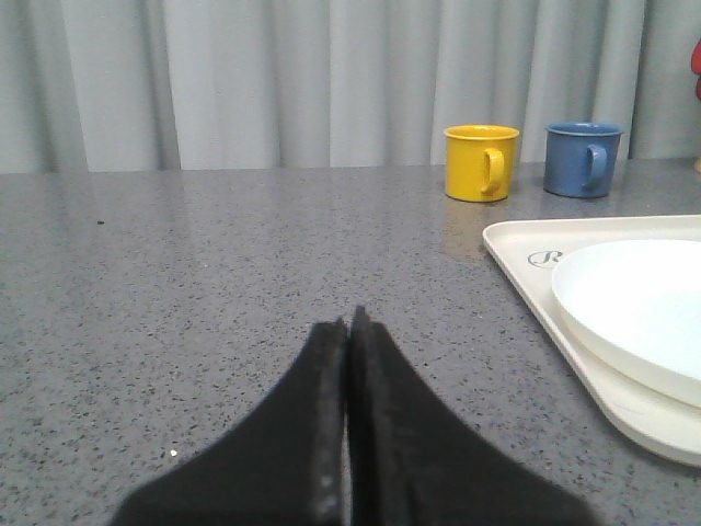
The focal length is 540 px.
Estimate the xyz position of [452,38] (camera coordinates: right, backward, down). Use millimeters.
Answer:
(125, -665, -246)

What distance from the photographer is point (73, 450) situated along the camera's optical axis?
9.02 inches

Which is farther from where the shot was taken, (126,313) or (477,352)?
(126,313)

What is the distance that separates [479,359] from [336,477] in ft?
0.767

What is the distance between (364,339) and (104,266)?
1.191 ft

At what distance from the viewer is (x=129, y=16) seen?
0.642 metres

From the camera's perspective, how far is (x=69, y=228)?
19.93 inches

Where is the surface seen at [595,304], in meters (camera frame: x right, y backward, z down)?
(0.151, -0.335, 0.040)

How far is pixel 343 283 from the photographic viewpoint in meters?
0.378

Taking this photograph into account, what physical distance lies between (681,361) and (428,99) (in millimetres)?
492

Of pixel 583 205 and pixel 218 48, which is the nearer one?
pixel 583 205

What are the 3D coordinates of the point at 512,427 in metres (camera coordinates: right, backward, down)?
(0.070, -0.235, 0.082)

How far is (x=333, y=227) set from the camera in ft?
1.616

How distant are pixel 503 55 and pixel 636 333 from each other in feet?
1.556

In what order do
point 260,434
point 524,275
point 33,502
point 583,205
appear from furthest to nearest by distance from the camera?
1. point 583,205
2. point 524,275
3. point 33,502
4. point 260,434

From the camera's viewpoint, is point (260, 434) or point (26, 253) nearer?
point (260, 434)

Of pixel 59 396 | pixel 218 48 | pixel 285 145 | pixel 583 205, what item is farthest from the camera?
pixel 285 145

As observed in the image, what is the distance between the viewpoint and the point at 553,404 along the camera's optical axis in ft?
0.821

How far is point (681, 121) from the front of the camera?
69.8 cm

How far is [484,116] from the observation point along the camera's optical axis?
27.62 inches

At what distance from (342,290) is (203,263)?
12.3cm

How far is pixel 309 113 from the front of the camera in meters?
0.701

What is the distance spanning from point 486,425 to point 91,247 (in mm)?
364
